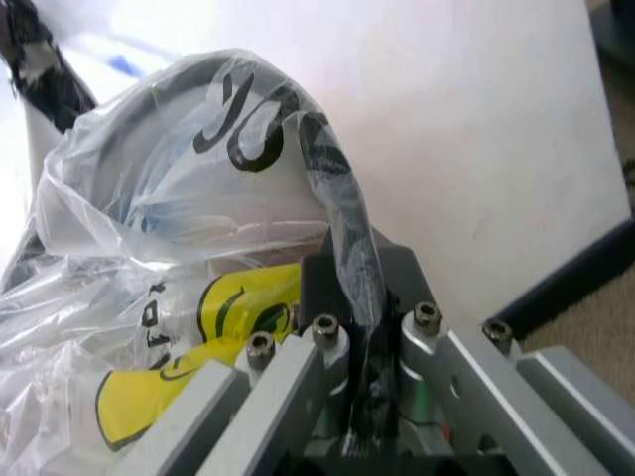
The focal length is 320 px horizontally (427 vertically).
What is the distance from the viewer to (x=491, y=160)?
39.2 centimetres

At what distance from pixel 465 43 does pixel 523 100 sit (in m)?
0.090

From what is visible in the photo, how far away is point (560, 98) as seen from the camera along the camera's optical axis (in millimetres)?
376

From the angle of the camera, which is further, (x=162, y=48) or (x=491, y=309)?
(x=491, y=309)

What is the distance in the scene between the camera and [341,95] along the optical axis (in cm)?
36.3

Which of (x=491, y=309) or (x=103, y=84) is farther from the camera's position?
(x=491, y=309)

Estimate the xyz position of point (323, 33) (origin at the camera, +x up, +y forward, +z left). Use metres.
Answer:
(0.167, 0.345, -0.012)

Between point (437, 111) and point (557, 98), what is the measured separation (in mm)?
146

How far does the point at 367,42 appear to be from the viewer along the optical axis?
1.145 feet

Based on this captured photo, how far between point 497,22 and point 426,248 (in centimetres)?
20.9

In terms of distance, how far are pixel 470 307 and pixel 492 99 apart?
0.210 metres

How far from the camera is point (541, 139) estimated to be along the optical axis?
1.274 ft

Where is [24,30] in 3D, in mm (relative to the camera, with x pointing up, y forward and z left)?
(154, 312, 281)

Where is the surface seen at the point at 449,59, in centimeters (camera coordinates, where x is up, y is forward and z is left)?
(15.3, 35.7, -15.4)

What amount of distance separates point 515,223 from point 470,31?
0.634 feet

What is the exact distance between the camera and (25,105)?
33.3 centimetres

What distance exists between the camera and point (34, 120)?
0.337 m

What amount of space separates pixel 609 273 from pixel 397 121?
0.346 meters

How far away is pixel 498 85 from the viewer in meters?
0.368

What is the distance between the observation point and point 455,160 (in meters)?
0.390
